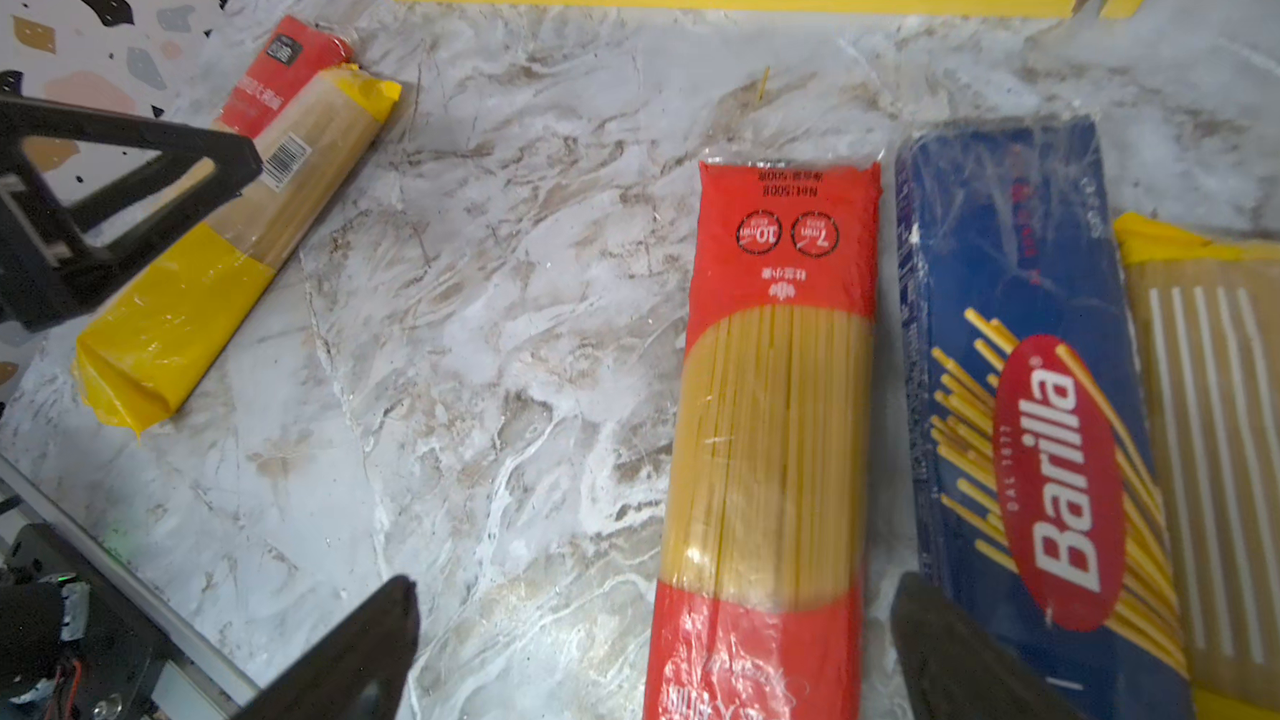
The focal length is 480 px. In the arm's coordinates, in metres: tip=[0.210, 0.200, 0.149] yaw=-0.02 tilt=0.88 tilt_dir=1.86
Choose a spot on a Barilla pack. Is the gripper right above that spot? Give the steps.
Barilla pack: pixel (1036, 491)
Going straight down, the gripper lands at: (742, 556)
Offset right in the picture: about 0.097 m
Offset up in the picture: about 0.020 m
Picture right, in the arm's axes = (cos(yaw), sin(yaw)) = (cos(-0.02), sin(-0.02)) = (1.000, -0.020)
Picture up, in the arm's axes = (-sin(yaw), cos(yaw)) = (0.020, 1.000)
Move = offset right * picture right + offset up * picture up = 0.097 * (1.000, -0.020) + 0.020 * (0.020, 1.000) = (0.097, 0.018) m
New position = tip + move = (0.210, 0.200) + (0.097, 0.018) = (0.307, 0.218) m
Distance to move = sqrt(0.097^2 + 0.018^2) = 0.099 m
Lined up (within 0.02 m)? 0.099 >= 0.02, so no
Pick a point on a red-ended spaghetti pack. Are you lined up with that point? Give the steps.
Red-ended spaghetti pack: pixel (755, 670)
Going straight down, the gripper lands at: (742, 556)
Offset right in the picture: about 0.002 m
Offset up in the picture: about -0.035 m
Picture right, in the arm's axes = (cos(yaw), sin(yaw)) = (cos(-0.02), sin(-0.02)) = (1.000, -0.020)
Picture up, in the arm's axes = (-sin(yaw), cos(yaw)) = (0.020, 1.000)
Move = offset right * picture right + offset up * picture up = 0.002 * (1.000, -0.020) + (-0.035) * (0.020, 1.000) = (0.001, -0.035) m
New position = tip + move = (0.210, 0.200) + (0.001, -0.035) = (0.211, 0.165) m
Distance to move = sqrt(0.001^2 + (-0.035)^2) = 0.035 m
Lined up (within 0.02 m)? 0.035 >= 0.02, so no
